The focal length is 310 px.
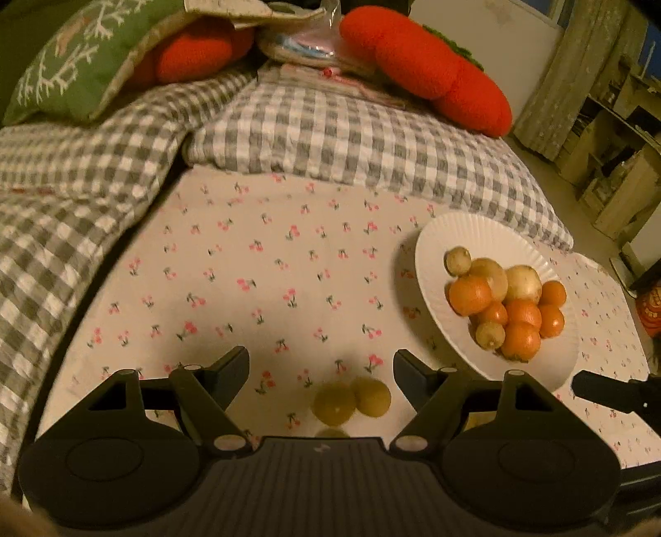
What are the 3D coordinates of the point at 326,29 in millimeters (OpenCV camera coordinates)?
(11, -486, 444)

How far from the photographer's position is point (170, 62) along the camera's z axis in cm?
35.1

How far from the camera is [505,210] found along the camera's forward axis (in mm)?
383

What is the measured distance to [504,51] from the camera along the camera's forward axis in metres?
1.427

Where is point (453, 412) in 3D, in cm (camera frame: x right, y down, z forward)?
(3.5, 3.5, 7.2)

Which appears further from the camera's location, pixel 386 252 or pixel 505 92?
pixel 505 92

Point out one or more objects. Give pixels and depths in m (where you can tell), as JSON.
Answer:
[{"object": "white fluted plate", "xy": [438, 248], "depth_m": 0.287}, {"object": "green cushion", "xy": [74, 62]}]

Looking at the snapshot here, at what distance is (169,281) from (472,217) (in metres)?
0.327

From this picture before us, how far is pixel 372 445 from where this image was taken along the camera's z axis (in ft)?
0.201

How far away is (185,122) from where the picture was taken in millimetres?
350

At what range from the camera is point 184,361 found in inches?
8.53

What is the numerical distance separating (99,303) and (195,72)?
0.402m

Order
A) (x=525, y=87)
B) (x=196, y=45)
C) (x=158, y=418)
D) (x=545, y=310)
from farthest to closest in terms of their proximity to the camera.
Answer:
(x=525, y=87)
(x=196, y=45)
(x=545, y=310)
(x=158, y=418)

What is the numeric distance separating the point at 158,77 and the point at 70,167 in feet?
0.727

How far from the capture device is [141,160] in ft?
0.914

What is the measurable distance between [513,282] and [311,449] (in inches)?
11.55

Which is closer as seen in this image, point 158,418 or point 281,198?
point 158,418

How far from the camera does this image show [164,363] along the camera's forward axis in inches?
8.36
